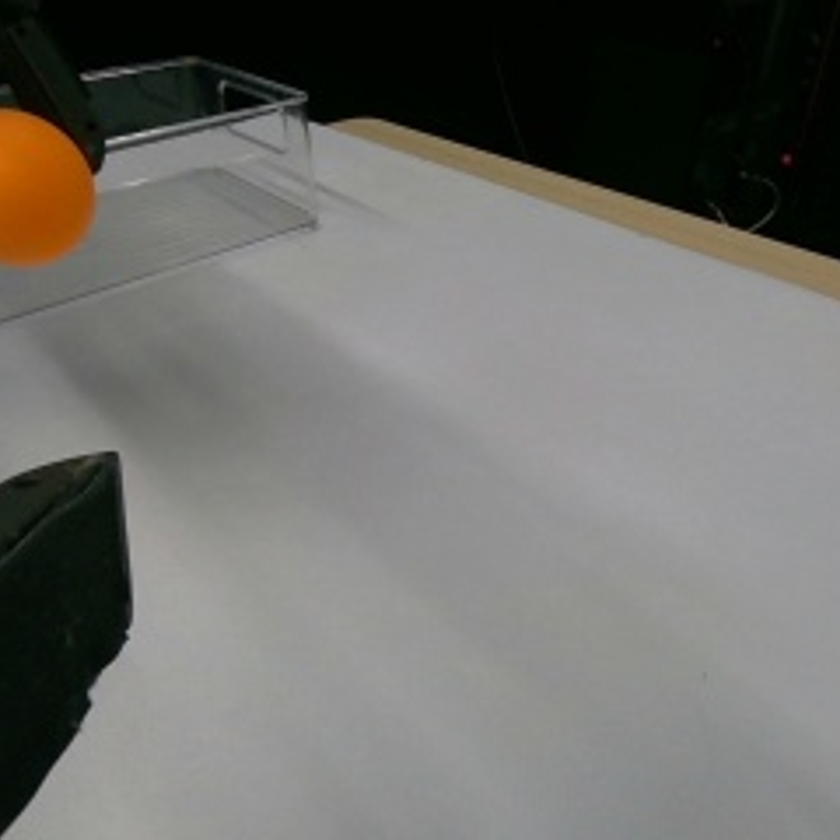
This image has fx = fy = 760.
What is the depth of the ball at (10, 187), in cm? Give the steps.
Real size ≈ 3.9 cm
Edges: (10, 110), (10, 264)
Size in pixels = 264 - 110 = 154 px
Depth = focal length × real size / size in pixels = 760 × 3.9 / 154 = 19.2 cm
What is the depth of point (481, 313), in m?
0.379
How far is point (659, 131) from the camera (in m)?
1.379
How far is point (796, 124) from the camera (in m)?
1.505
